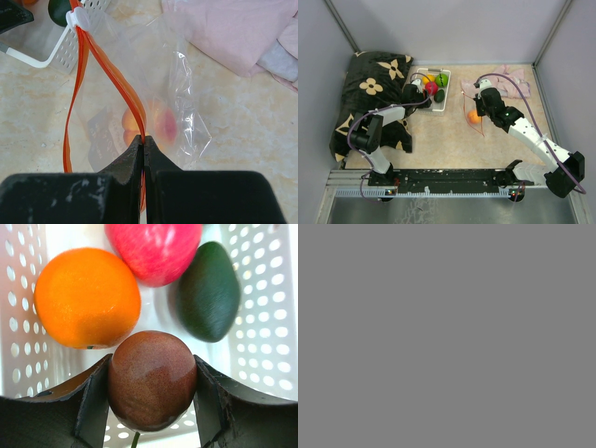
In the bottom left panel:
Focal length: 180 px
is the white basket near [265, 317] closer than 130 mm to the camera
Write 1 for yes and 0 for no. 0
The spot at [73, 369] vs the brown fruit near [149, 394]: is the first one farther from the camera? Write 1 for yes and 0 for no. 1
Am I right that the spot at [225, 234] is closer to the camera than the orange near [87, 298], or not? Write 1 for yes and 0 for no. 0
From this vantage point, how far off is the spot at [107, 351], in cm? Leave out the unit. 18.0
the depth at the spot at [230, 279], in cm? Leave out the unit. 15.6
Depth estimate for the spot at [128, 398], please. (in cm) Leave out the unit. 9.6
